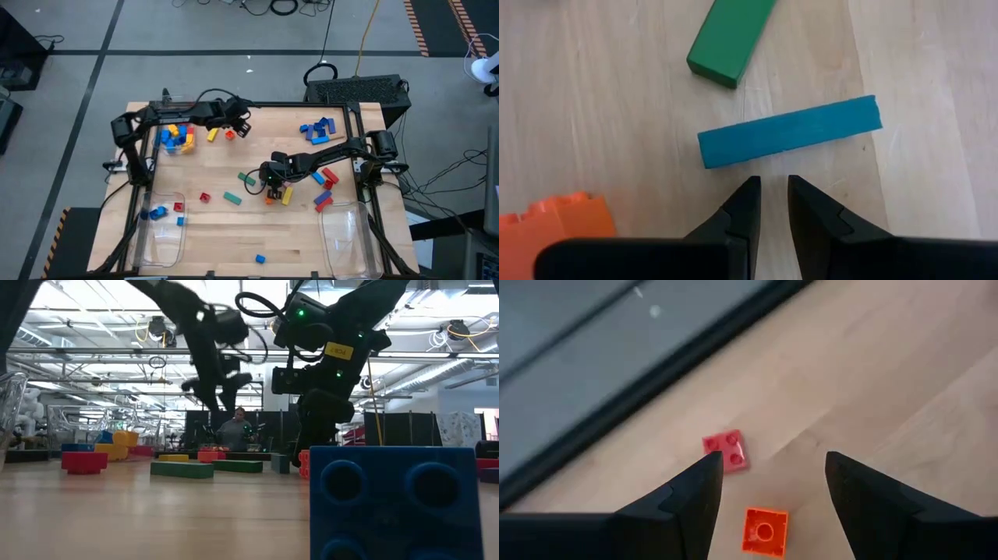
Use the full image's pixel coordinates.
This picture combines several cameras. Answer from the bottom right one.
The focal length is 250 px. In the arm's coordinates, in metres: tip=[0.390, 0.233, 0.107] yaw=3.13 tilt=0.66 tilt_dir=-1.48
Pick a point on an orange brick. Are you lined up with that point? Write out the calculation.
Orange brick: pixel (764, 531)
Where the gripper would land if lowered straight down: (774, 483)
Gap right in the picture ≈ -0.008 m
Gap up in the picture ≈ -0.036 m
Picture right, in the arm's axes = (cos(yaw), sin(yaw)) = (cos(3.13), sin(3.13)) = (-1.000, 0.012)
Picture up, in the arm's axes = (-sin(yaw), cos(yaw)) = (-0.012, -1.000)
Move = gap right × picture right + gap up × picture up = -0.008 × (-1.000, 0.012) + (-0.036) × (-0.012, -1.000) = (0.008, 0.036) m
Target = tip + move = (0.390, 0.233) + (0.008, 0.036) = (0.398, 0.269) m
Distance to move = √(0.008² + 0.036²) = 0.037 m
Lined up (within 0.02 m)? 0.037 ≥ 0.02, so no
